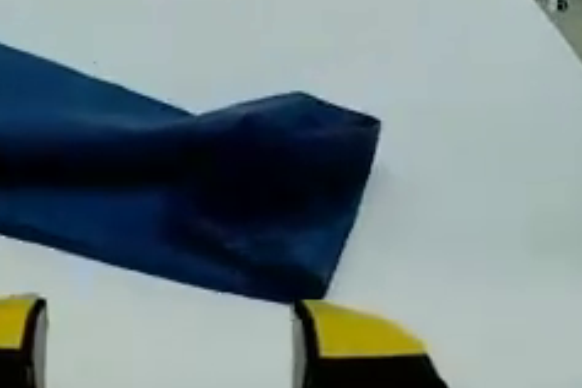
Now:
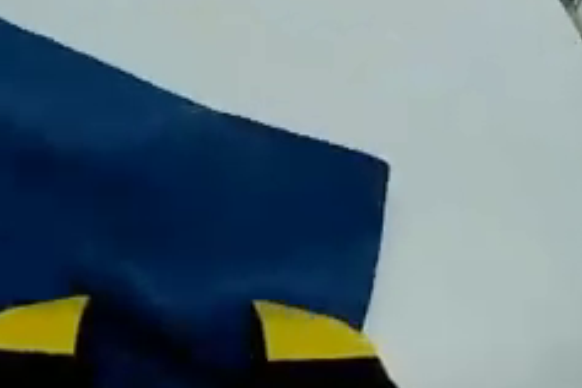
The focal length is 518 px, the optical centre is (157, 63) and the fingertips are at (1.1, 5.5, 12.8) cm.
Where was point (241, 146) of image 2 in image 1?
[271, 120]
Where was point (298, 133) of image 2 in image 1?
[315, 98]
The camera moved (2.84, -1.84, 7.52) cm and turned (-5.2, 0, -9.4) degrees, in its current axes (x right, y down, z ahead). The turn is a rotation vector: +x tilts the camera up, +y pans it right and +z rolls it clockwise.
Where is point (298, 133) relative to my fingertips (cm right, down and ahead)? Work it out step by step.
Same point in image 1: (315, 98)
Lens distortion: small
Without the rotation = (315, 98) rotated by (5.2, 0, 9.4) degrees = (310, 76)
Shift in y = 76 - 133 = -57 px
Pixels from centre = 76 - 63 = 13 px
Depth = (focal length * move down - pixels from centre * move ahead) / shift = (518 * (-1.84) - 13 * 7.52) / (-57) = (-953.12 - 97.76) / (-57) = -1050.88 / (-57) = 18.4 cm
Right of the camera = (x - centre x) * depth / focal length = (298 - 157) * 18.4 / 518 = 5.0 cm
Down from the camera = (y - centre y) * depth / focal length = (133 - 63) * 18.4 / 518 = 2.5 cm
Offset = (right, down, depth) - fingertips = (5.0, 2.5, 18.4) - (1.1, 5.5, 12.8) = (3.9, -3.0, 5.6) cm
Between the fingers? no
